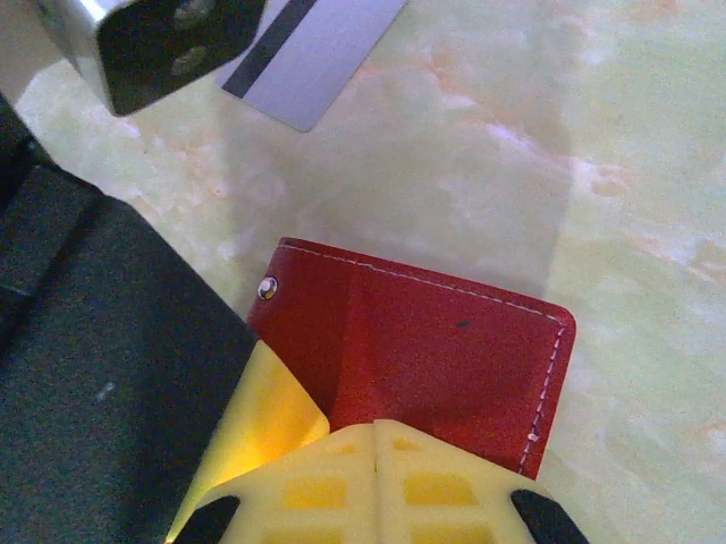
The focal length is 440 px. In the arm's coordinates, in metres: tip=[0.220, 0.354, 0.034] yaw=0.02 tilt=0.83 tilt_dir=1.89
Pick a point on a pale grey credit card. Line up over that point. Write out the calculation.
Pale grey credit card: at (311, 45)
Going straight down, the gripper lands at: (402, 442)
Gap right in the picture ≈ -0.027 m
Gap up in the picture ≈ 0.140 m
Picture right, in the arm's axes = (cos(yaw), sin(yaw)) = (cos(0.02), sin(0.02)) = (1.000, 0.020)
Picture up, in the arm's axes = (-sin(yaw), cos(yaw)) = (-0.020, 1.000)
Move = gap right * picture right + gap up * picture up = -0.027 * (1.000, 0.020) + 0.140 * (-0.020, 1.000) = (-0.030, 0.139) m
Target = tip + move = (0.220, 0.354) + (-0.030, 0.139) = (0.190, 0.493) m
Distance to move = sqrt((-0.030)^2 + 0.139^2) = 0.142 m
Already lined up (within 0.02 m)? 0.142 >= 0.02, so no
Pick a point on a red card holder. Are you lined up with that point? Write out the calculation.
Red card holder: at (455, 357)
Going straight down, the gripper lands at: (402, 442)
Gap right in the picture ≈ 0.017 m
Gap up in the picture ≈ 0.019 m
Picture right, in the arm's axes = (cos(yaw), sin(yaw)) = (cos(0.02), sin(0.02)) = (1.000, 0.020)
Picture up, in the arm's axes = (-sin(yaw), cos(yaw)) = (-0.020, 1.000)
Move = gap right * picture right + gap up * picture up = 0.017 * (1.000, 0.020) + 0.019 * (-0.020, 1.000) = (0.017, 0.019) m
Target = tip + move = (0.220, 0.354) + (0.017, 0.019) = (0.237, 0.373) m
Distance to move = sqrt(0.017^2 + 0.019^2) = 0.025 m
Lined up (within 0.02 m)? 0.025 >= 0.02, so no
